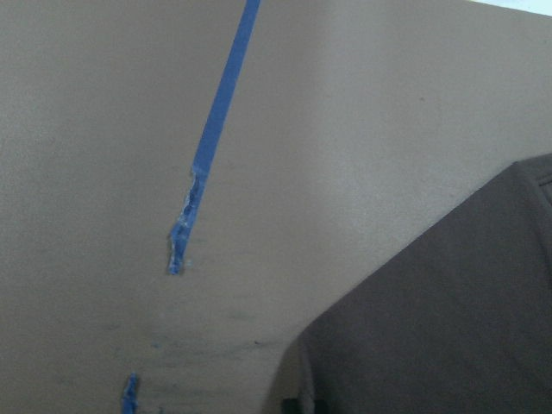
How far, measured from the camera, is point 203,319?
17.7 centimetres

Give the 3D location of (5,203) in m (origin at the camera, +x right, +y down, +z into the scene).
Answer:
(-0.133, -0.003, 0.196)

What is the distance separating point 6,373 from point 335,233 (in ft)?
0.508

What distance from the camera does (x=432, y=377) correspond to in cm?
17.3

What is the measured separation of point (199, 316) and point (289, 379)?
0.154 ft

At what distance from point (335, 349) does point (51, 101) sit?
0.205m

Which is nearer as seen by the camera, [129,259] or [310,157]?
[129,259]

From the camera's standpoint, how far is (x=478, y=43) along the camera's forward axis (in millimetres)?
288

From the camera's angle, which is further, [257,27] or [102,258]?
[257,27]

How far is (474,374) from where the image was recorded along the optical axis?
0.573ft

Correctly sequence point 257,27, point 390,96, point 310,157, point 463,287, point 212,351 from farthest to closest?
point 257,27
point 390,96
point 310,157
point 463,287
point 212,351

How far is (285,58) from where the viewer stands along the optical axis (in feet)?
0.863

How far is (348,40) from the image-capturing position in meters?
0.278

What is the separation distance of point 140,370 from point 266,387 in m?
0.053

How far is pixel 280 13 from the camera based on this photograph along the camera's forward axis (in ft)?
0.937

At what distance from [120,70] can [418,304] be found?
0.216 metres

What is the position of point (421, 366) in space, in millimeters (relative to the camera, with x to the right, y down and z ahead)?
(63, 69, 174)

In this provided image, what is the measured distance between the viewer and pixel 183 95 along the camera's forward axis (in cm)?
24.0

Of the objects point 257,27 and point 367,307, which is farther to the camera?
point 257,27

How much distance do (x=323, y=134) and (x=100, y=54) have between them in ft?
0.489

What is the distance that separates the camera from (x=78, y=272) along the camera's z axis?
7.18 inches

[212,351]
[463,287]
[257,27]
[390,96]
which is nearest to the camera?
[212,351]

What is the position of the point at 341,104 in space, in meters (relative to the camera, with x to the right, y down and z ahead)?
(0.040, -0.064, 0.247)
